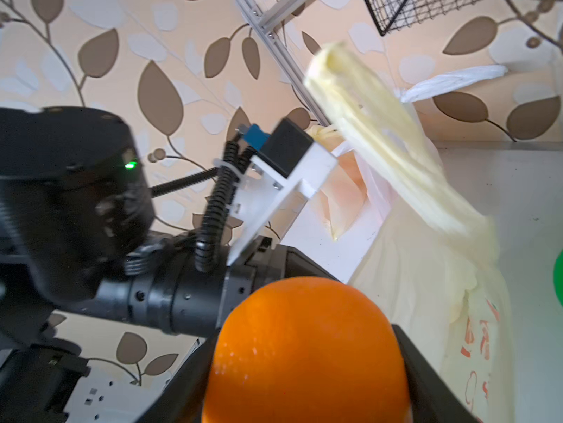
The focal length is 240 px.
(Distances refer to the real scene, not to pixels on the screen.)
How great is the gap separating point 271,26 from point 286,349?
77.3cm

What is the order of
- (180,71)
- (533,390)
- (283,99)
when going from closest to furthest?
(533,390), (180,71), (283,99)

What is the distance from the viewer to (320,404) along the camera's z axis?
0.208ft

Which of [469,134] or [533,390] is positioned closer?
[533,390]

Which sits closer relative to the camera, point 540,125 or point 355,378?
point 355,378

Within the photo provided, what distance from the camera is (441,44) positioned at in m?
0.401

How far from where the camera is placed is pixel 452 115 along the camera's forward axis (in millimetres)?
491

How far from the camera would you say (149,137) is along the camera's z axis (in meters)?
0.626

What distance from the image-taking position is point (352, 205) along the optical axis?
59.6 centimetres

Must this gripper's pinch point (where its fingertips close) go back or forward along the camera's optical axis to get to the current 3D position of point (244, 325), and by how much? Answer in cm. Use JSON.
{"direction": "back", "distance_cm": 2.0}

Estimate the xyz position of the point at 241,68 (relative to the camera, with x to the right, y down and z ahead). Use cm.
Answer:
(-10.9, -38.2, 68.5)

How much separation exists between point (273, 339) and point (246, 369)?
0.010m

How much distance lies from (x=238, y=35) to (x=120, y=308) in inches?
28.37

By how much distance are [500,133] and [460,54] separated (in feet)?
0.593

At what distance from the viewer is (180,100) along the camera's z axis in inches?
25.10

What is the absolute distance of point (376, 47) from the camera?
1.619ft

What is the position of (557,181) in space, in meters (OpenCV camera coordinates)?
(0.449, -0.045, 0.342)

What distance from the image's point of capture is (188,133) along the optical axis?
2.173ft

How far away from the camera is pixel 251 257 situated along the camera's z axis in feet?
0.492

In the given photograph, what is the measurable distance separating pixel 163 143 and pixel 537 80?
778 millimetres

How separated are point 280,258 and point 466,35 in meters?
0.483

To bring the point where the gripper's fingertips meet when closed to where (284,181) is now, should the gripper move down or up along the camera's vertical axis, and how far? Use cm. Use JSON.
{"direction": "up", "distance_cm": 6.7}

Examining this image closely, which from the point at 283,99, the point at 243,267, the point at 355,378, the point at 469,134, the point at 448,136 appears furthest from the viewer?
the point at 283,99

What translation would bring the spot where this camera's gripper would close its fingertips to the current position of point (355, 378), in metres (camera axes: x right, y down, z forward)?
(0.011, -0.006, -0.030)

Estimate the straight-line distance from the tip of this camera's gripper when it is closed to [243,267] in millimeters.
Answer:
57

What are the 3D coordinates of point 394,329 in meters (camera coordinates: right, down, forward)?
(0.044, 0.043, 0.089)

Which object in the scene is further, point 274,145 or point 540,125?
point 540,125
